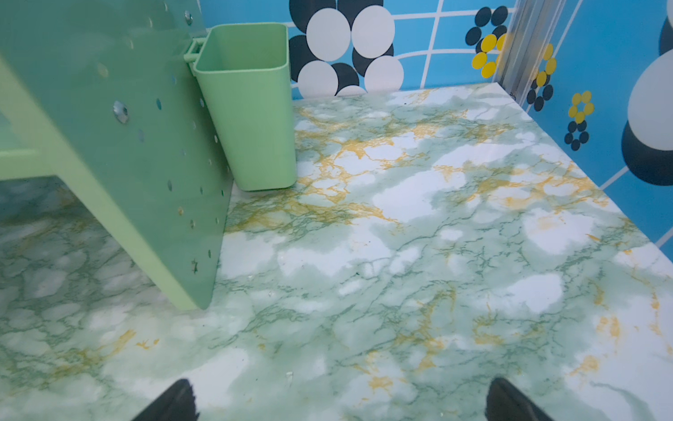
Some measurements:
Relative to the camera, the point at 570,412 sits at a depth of 15 centimeters.
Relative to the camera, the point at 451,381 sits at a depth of 17 centimeters.
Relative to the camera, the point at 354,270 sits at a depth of 22 centimeters.
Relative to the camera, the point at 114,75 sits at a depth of 13 centimeters.
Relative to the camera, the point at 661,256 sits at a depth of 21 centimeters.
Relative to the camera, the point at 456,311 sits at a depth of 19 centimeters.
